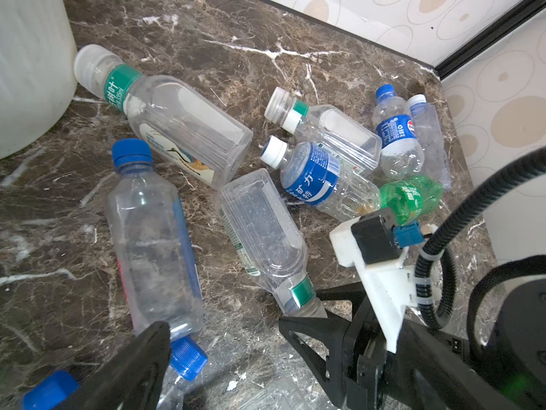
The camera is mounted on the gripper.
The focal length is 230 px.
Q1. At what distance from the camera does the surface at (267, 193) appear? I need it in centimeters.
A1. 22

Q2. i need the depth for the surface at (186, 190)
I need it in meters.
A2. 0.25

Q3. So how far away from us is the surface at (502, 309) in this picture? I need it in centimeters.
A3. 10

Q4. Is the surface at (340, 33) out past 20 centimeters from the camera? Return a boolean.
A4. True

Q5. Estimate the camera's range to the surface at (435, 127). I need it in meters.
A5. 0.41

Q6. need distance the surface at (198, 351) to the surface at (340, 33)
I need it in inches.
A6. 21

